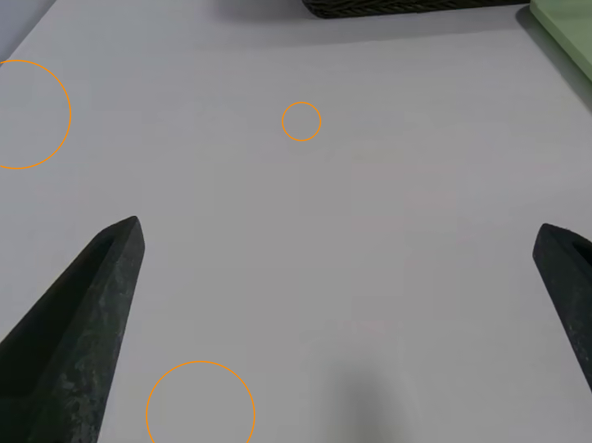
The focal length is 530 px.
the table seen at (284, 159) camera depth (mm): 306
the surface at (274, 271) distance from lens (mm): 240
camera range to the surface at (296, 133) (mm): 324
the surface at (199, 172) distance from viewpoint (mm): 302
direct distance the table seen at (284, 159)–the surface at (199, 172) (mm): 49
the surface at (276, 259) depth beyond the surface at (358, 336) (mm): 36
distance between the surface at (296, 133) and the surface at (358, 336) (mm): 154
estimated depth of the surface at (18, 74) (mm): 424
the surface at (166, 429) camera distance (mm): 186
